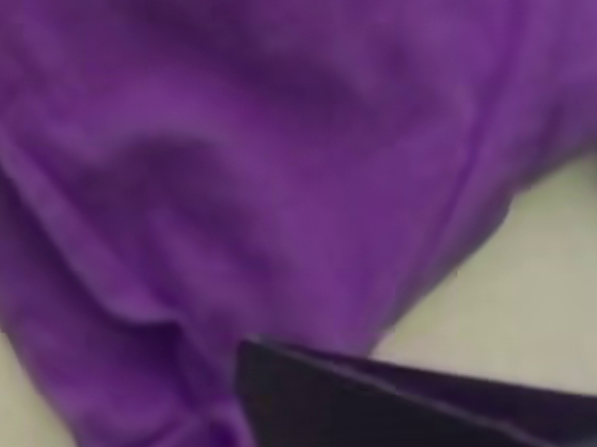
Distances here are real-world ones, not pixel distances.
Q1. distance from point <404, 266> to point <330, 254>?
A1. Somewhere around 2.8 cm.

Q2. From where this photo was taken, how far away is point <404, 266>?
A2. 23.7 cm.

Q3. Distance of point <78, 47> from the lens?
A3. Its depth is about 20.0 cm.

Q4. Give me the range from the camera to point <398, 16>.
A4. Roughly 24.3 cm from the viewpoint.

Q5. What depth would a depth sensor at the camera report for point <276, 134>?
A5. Roughly 22.9 cm.

